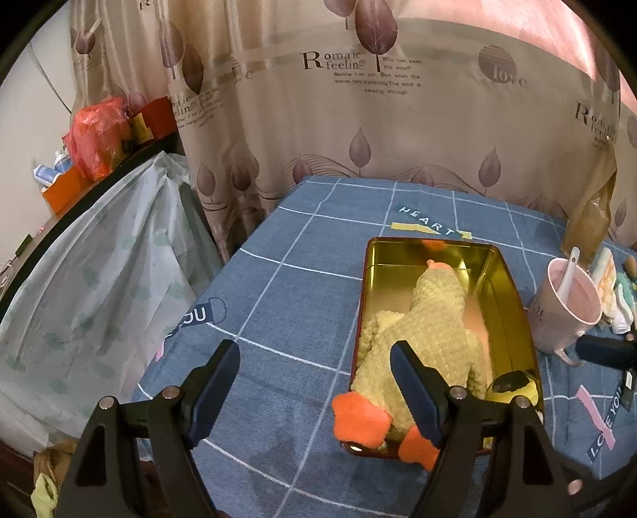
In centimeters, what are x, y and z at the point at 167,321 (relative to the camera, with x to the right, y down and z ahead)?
(-40.9, 13.2, 58.8)

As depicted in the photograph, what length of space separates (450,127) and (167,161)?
720 mm

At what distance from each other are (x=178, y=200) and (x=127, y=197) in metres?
0.150

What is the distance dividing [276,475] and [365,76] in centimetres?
57.7

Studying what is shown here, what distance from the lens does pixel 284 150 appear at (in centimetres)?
51.2

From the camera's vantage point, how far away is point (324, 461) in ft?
0.540

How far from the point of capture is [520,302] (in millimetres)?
182

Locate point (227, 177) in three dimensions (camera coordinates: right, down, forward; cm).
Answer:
(-23.3, -26.2, 59.7)

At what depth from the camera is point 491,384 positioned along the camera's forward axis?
0.575 feet

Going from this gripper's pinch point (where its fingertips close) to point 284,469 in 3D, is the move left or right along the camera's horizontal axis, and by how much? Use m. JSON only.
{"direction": "left", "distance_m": 0.025}

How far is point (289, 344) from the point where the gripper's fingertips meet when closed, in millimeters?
136

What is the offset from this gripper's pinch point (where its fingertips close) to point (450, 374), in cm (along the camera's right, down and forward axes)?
(9.3, 3.3, 0.8)

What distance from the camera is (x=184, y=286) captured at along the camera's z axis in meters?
0.600

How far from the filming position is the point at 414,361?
9.1 centimetres

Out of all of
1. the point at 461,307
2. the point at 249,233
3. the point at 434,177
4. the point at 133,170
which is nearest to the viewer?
the point at 461,307

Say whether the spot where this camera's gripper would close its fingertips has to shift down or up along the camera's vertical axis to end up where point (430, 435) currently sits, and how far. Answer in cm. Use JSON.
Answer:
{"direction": "down", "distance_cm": 1.9}

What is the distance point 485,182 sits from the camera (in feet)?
1.281

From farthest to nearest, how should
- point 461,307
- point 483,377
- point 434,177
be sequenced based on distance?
point 434,177, point 461,307, point 483,377

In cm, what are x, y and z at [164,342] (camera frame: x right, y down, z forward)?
(-19.6, 8.8, 26.9)

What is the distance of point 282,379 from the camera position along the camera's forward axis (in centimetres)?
22.8

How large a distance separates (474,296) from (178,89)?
645 millimetres

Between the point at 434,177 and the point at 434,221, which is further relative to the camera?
the point at 434,177

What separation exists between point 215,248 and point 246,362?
613mm

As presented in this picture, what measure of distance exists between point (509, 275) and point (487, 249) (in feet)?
0.166

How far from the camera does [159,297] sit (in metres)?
0.573

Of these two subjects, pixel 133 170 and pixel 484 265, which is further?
pixel 133 170

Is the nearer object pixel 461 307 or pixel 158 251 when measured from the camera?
pixel 461 307
